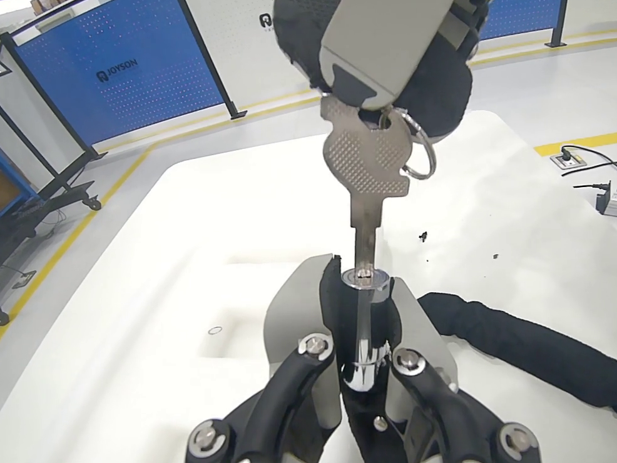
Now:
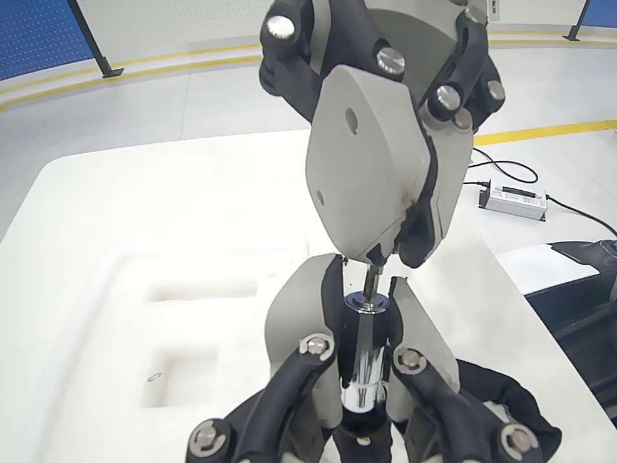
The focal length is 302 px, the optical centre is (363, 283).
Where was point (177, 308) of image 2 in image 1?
[248, 272]
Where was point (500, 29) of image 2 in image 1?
[616, 27]
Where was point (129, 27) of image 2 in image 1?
[251, 74]
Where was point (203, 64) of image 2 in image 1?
[311, 100]
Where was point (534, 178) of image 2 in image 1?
out of view
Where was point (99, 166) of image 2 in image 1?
[209, 166]
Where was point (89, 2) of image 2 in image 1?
[219, 55]
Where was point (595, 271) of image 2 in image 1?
out of view
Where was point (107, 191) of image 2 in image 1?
[213, 185]
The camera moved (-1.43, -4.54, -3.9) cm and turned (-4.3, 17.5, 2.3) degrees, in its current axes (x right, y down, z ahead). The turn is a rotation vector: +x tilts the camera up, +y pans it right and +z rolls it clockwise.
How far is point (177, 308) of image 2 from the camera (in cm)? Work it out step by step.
In image 1: (248, 272)
Lens distortion: small
With the camera's turn undone = (248, 272) rotated by (4.3, -17.5, -2.3) degrees = (122, 252)
Shift in y = 252 - 308 = -56 px
Pixels from centre = 252 - 283 = -31 px
Depth = (focal length × move down - pixels from centre × move ahead) / shift = (302 × (-4.54) - (-31) × (-3.9)) / (-56) = (-1371.08 - 120.9) / (-56) = -1491.98 / (-56) = 26.6 cm
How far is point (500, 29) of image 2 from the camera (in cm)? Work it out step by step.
In image 1: (616, 27)
Lens distortion: too large to triangulate
Estimated depth ≈ 299.7 cm
